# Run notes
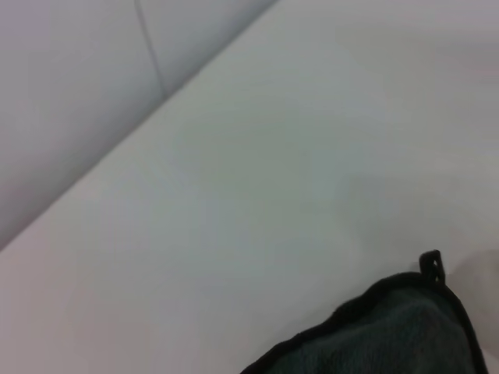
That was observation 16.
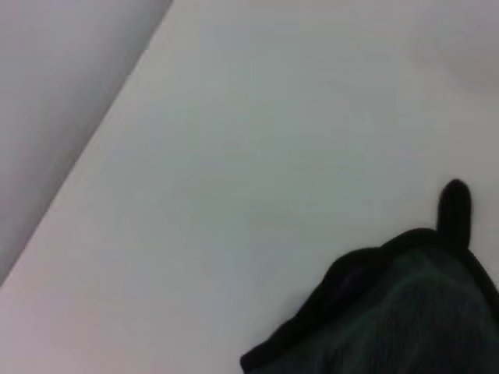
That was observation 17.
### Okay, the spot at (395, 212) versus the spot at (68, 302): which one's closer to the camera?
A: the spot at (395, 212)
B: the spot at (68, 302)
A

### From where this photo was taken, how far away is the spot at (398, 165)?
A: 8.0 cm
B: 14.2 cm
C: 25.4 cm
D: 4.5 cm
C

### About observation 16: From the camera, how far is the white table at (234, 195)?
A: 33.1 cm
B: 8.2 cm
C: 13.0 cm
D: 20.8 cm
A

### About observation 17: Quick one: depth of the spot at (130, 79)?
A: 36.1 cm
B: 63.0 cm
A

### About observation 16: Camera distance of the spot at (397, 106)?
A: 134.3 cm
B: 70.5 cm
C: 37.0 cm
C

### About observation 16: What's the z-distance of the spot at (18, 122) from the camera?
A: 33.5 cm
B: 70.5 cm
A

